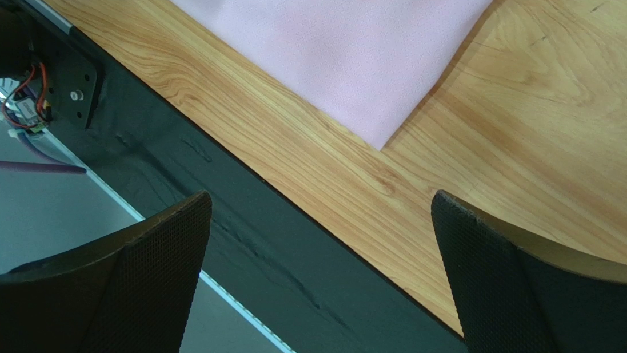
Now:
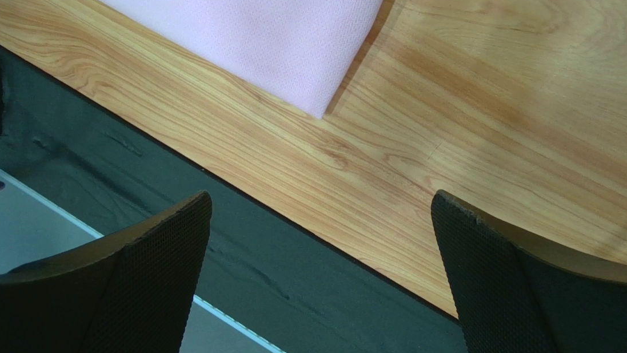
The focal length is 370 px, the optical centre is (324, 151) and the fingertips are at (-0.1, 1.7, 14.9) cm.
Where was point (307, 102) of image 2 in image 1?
[369, 135]
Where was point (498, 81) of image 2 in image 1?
[532, 139]
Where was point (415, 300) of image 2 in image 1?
[435, 322]
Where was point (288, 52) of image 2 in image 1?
[362, 93]
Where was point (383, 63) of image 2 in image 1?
[439, 112]
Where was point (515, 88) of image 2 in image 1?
[546, 146]
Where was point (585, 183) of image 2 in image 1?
[598, 232]
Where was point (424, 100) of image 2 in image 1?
[469, 146]
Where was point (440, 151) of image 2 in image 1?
[476, 190]
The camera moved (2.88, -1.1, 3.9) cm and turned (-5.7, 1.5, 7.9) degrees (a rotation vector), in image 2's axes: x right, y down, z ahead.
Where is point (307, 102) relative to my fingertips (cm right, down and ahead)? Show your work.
Match in image 1: (369, 135)
Lens distortion: small
With the camera's turn undone = (369, 135) rotated by (5.7, -1.5, -7.9) degrees = (354, 93)
Parallax in x = 354 − 307 = 47 px
Pixels from centre = 354 − 324 = 30 px
Depth = (focal length × move right − pixels from centre × move ahead) / parallax = (370 × 2.88 − 30 × 3.9) / 47 = (1065.6 − 117) / 47 = 948.6 / 47 = 20.2 cm
Right of the camera = (x − centre x) × depth / focal length = (307 − 324) × 20.2 / 370 = -0.9 cm
Down from the camera = (y − centre y) × depth / focal length = (102 − 151) × 20.2 / 370 = -2.7 cm
From the fingertips = (right, down, depth) − fingertips = (-0.9, -2.7, 20.2) − (-0.1, 1.7, 14.9) = (-0.8, -4.4, 5.3) cm
Between the fingers? no
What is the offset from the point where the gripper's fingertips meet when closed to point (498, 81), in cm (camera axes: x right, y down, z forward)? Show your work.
Match in image 1: (532, 139)
Lens distortion: small, but there's too little parallax to triangulate reliably
Depth ≈ 16.4 cm
Right of the camera = (x − centre x) × depth / focal length = (498 − 324) × 16.4 / 370 = 7.7 cm
Down from the camera = (y − centre y) × depth / focal length = (81 − 151) × 16.4 / 370 = -3.1 cm
From the fingertips = (right, down, depth) − fingertips = (7.7, -3.1, 16.4) − (-0.1, 1.7, 14.9) = (7.8, -4.8, 1.5) cm
Between the fingers? no
